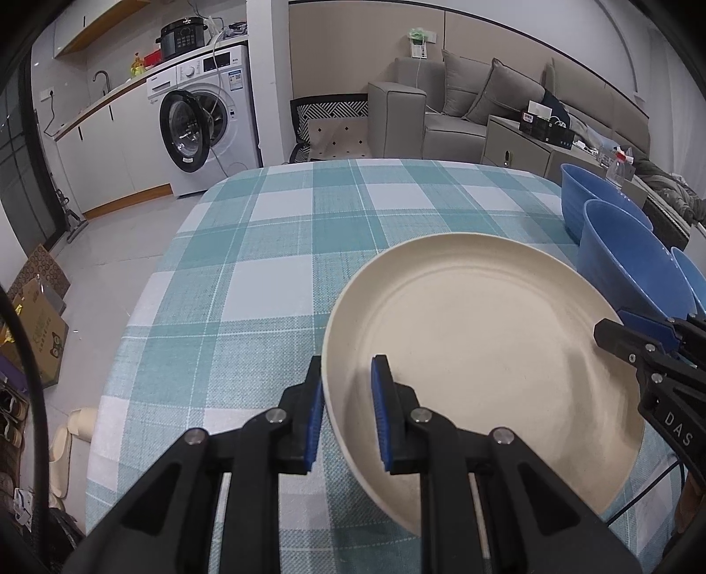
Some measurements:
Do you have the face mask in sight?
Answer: nope
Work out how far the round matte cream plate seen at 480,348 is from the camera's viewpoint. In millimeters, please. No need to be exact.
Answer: 147 millimeters
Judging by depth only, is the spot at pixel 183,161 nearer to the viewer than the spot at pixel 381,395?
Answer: nope
